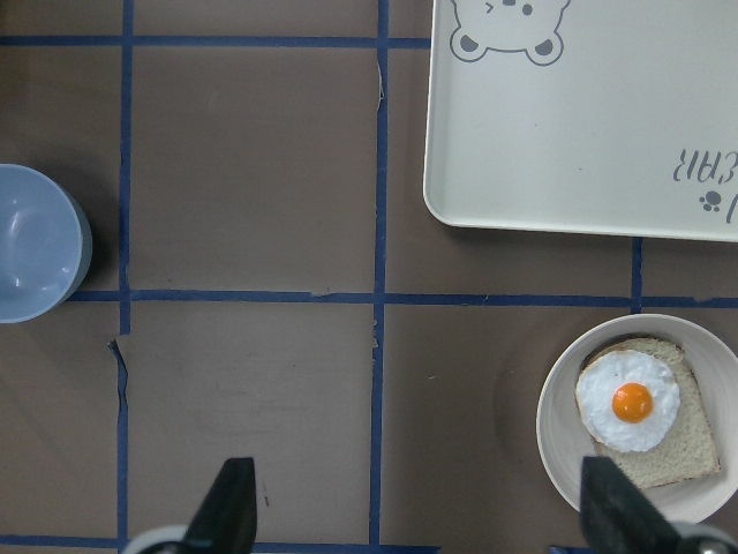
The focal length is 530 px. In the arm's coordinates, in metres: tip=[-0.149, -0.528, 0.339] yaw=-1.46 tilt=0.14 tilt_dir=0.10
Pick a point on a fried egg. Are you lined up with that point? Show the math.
Fried egg: pixel (626, 389)
Where the gripper would land: (388, 351)
Gap right in the picture ≈ 0.208 m
Gap up in the picture ≈ -0.034 m
Picture right, in the arm's axes = (cos(yaw), sin(yaw)) = (cos(-1.46), sin(-1.46)) = (0.111, -0.994)
Picture up, in the arm's axes = (-sin(yaw), cos(yaw)) = (0.994, 0.111)
Move = gap right × picture right + gap up × picture up = 0.208 × (0.111, -0.994) + (-0.034) × (0.994, 0.111) = (-0.011, -0.211) m
Target = tip + move = (-0.149, -0.528) + (-0.011, -0.211) = (-0.160, -0.739) m
Distance to move = √((-0.011)² + (-0.211)²) = 0.211 m
Lined up (within 0.02 m)? 0.211 ≥ 0.02, so no
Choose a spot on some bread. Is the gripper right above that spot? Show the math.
Bread: pixel (685, 455)
Where the gripper would land: (388, 351)
Gap right in the picture ≈ 0.266 m
Gap up in the picture ≈ -0.097 m
Picture right, in the arm's axes = (cos(yaw), sin(yaw)) = (cos(-1.46), sin(-1.46)) = (0.111, -0.994)
Picture up, in the arm's axes = (-sin(yaw), cos(yaw)) = (0.994, 0.111)
Move = gap right × picture right + gap up × picture up = 0.266 × (0.111, -0.994) + (-0.097) × (0.994, 0.111) = (-0.067, -0.275) m
Target = tip + move = (-0.149, -0.528) + (-0.067, -0.275) = (-0.216, -0.803) m
Distance to move = √((-0.067)² + (-0.275)²) = 0.283 m
Lined up (within 0.02 m)? 0.283 ≥ 0.02, so no
